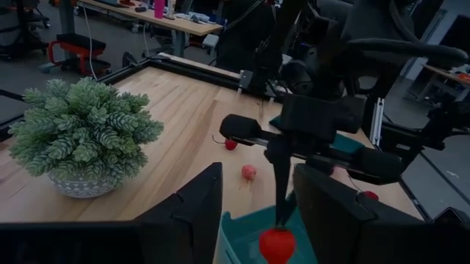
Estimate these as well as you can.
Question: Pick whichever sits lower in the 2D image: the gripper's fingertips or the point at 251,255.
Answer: The point at 251,255.

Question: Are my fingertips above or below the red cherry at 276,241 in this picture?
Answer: Above.

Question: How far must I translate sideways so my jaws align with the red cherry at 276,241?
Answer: Right: 27 mm.

